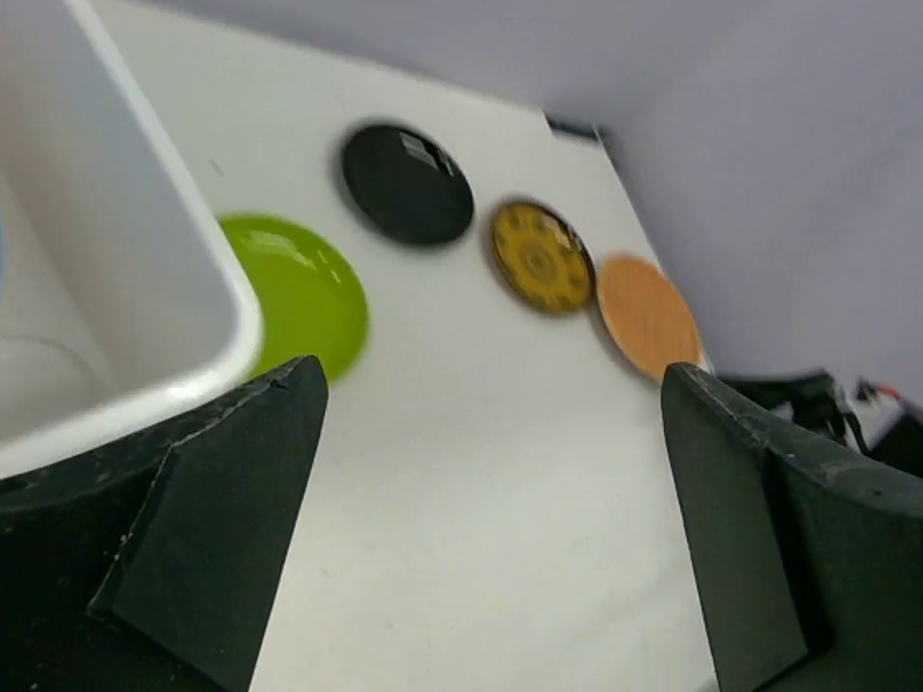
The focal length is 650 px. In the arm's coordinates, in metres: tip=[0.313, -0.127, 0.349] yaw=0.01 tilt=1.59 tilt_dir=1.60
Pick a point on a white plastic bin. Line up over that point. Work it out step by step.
White plastic bin: at (131, 316)
Spot straight below the gripper: (136, 641)
Offset right in the image ≈ -0.073 m
Offset up in the image ≈ 0.150 m
Image right, in the arm's axes = (cos(yaw), sin(yaw)) = (cos(0.01), sin(0.01)) = (1.000, 0.010)
Image up, in the arm's axes = (-sin(yaw), cos(yaw)) = (-0.010, 1.000)
Move = offset right * image right + offset up * image up = -0.073 * (1.000, 0.010) + 0.150 * (-0.010, 1.000) = (-0.074, 0.149) m
Target = tip + move = (0.313, -0.127) + (-0.074, 0.149) = (0.239, 0.022) m
Distance to move = sqrt((-0.074)^2 + 0.149^2) = 0.166 m
Lined up before the move (within 0.02 m)? 0.166 >= 0.02, so no
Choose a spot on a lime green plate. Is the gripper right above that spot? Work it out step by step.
Lime green plate: at (311, 294)
Spot straight below the gripper: (136, 641)
Offset right in the image ≈ 0.036 m
Offset up in the image ≈ 0.253 m
Image right, in the arm's axes = (cos(yaw), sin(yaw)) = (cos(0.01), sin(0.01)) = (1.000, 0.010)
Image up, in the arm's axes = (-sin(yaw), cos(yaw)) = (-0.010, 1.000)
Move = offset right * image right + offset up * image up = 0.036 * (1.000, 0.010) + 0.253 * (-0.010, 1.000) = (0.033, 0.253) m
Target = tip + move = (0.313, -0.127) + (0.033, 0.253) = (0.346, 0.126) m
Distance to move = sqrt(0.033^2 + 0.253^2) = 0.255 m
Lined up (within 0.02 m)? 0.255 >= 0.02, so no
